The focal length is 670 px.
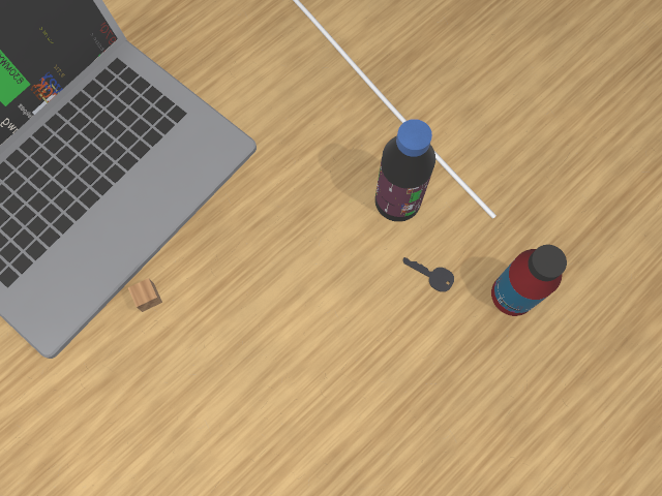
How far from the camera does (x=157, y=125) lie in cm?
73.9

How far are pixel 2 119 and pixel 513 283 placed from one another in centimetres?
55.1

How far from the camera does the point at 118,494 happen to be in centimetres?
63.3

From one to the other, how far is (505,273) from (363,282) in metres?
0.14

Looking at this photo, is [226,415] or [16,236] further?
[16,236]

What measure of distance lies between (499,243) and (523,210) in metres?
0.05

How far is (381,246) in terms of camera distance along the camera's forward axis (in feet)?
2.33

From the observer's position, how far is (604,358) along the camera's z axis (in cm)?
67.3

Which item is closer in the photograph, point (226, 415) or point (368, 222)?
point (226, 415)

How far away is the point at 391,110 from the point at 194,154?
22.5cm

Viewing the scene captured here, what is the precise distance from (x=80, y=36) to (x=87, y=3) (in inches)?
1.43

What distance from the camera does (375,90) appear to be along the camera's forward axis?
0.76 metres

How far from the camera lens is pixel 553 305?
690mm

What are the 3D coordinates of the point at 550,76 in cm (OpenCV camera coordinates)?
(25.5, -19.8, 77.4)

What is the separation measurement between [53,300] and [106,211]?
0.348ft

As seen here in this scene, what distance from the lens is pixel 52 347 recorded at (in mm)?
664

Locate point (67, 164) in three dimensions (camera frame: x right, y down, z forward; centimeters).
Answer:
(-28.6, -9.0, 72.5)

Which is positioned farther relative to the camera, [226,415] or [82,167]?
[82,167]

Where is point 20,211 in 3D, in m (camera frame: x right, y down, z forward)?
(-0.329, -0.039, 0.707)

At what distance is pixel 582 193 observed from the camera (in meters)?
0.73

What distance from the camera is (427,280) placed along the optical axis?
0.70m
